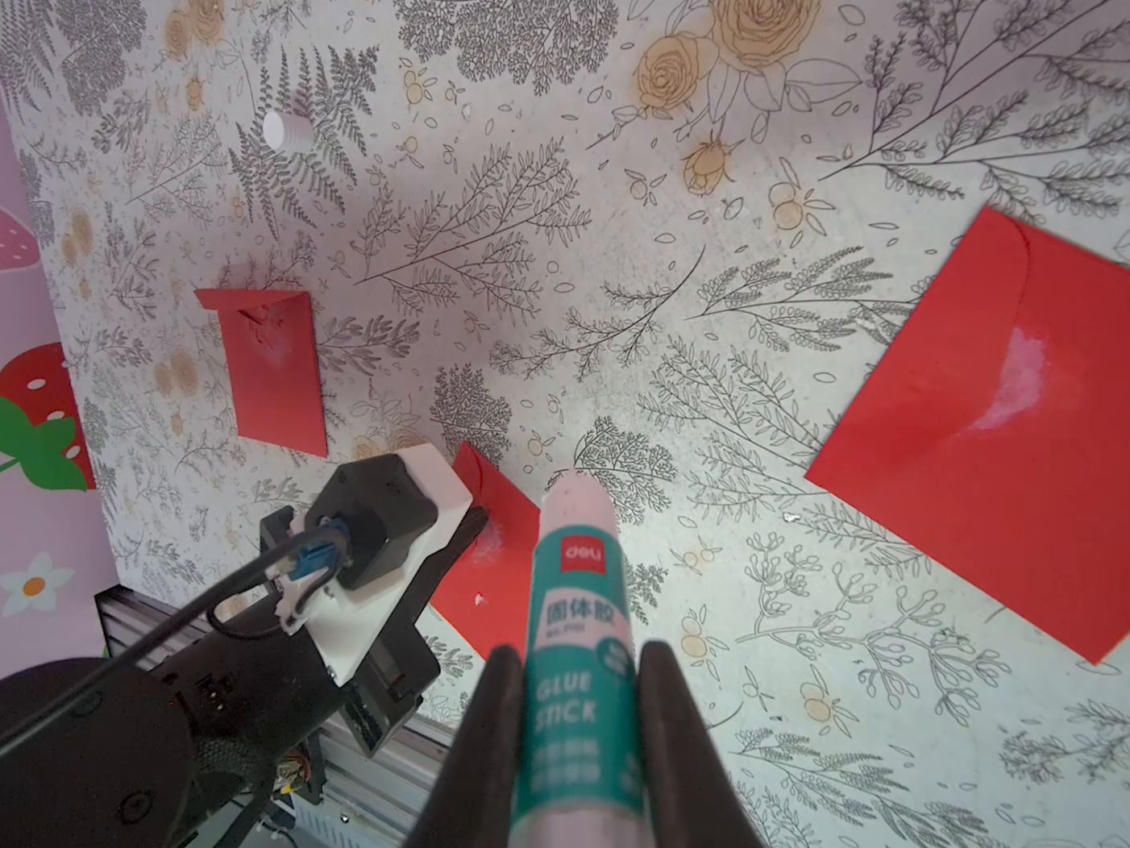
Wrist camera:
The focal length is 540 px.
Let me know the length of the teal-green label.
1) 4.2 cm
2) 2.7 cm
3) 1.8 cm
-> 1
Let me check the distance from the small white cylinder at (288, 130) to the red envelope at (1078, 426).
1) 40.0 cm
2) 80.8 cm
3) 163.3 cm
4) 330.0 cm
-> 1
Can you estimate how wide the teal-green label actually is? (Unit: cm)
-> 1.6 cm
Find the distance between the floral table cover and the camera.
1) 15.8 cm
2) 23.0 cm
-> 2
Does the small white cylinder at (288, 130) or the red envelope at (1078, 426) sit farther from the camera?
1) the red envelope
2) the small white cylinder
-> 2
